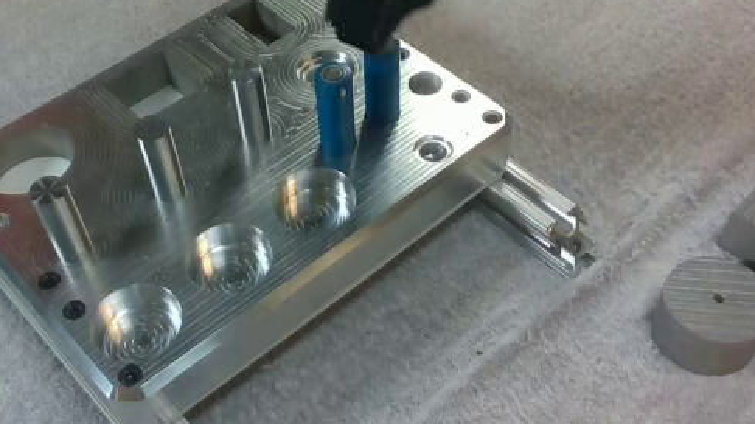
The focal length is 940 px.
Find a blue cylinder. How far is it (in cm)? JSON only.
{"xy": [333, 79], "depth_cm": 44.0}
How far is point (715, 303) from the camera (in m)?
0.439
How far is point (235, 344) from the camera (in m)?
0.425
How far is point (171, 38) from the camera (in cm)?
53.6
